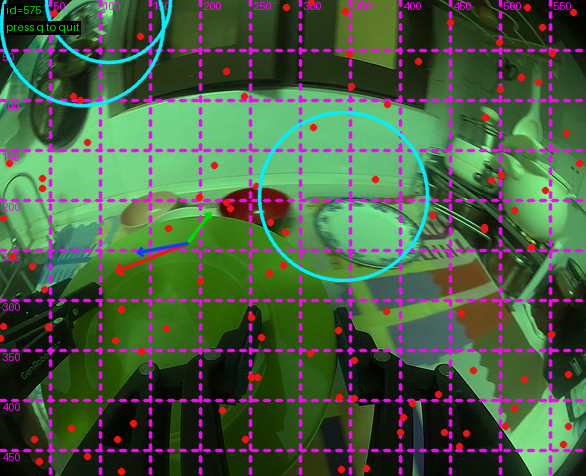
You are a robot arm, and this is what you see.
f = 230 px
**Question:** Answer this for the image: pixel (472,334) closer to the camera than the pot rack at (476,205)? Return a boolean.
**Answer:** true

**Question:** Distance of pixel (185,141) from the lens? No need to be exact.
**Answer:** Roughly 368 millimetres from the viewpoint.

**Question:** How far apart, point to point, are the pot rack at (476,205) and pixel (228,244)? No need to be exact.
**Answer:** Estimated: 463 millimetres.

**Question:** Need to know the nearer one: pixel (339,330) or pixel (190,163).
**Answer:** I'd say pixel (339,330).

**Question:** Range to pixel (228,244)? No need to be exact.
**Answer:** Roughly 158 millimetres from the viewpoint.

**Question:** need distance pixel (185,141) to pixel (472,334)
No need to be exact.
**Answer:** About 600 millimetres.

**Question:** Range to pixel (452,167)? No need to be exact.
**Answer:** Its depth is about 380 millimetres.

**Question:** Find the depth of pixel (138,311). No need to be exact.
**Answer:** Somewhere near 130 millimetres.

